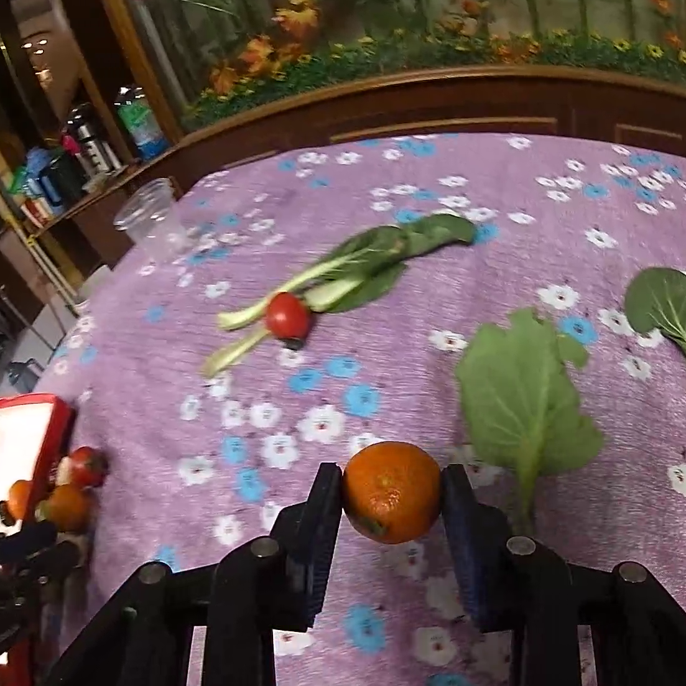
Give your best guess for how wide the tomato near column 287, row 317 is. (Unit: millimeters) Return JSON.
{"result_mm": 30}
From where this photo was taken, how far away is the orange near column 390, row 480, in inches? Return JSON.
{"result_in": 4.4}
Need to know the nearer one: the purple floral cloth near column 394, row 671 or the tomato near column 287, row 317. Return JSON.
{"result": "purple floral cloth"}
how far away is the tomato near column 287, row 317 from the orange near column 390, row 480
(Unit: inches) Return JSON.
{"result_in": 6.2}
